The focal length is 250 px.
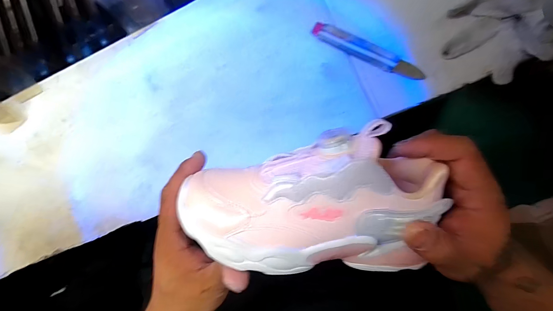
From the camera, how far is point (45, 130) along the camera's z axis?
44.3 cm

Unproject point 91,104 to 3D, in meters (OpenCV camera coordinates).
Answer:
(-0.314, -0.086, 0.428)

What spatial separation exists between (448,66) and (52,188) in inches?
25.91

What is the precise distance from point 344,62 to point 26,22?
64.7 centimetres

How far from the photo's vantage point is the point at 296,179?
0.183 metres

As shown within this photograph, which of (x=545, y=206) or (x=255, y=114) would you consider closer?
(x=255, y=114)

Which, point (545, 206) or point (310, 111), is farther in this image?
point (545, 206)

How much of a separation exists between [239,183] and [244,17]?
30.9 cm

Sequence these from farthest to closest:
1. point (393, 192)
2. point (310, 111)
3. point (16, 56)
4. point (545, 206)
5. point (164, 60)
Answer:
point (545, 206) > point (16, 56) > point (164, 60) > point (310, 111) > point (393, 192)

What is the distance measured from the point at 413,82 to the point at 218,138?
293 mm

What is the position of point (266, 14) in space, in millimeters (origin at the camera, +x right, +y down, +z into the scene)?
(-16, -216, 389)

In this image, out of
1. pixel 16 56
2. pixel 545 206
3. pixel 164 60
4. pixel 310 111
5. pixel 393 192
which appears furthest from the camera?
pixel 545 206

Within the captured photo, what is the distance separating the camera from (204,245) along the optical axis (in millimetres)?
188

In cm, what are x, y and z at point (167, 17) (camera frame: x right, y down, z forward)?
(-17.7, -22.6, 41.3)

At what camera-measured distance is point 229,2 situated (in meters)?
0.399

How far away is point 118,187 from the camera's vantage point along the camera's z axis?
421 millimetres

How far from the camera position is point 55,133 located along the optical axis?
1.449 ft

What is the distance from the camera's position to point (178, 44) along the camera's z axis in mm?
412

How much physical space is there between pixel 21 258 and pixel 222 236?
50.1 cm

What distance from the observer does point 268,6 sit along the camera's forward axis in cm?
38.8

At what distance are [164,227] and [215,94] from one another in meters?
0.239

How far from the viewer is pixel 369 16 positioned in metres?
0.362

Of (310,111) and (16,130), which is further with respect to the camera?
(16,130)
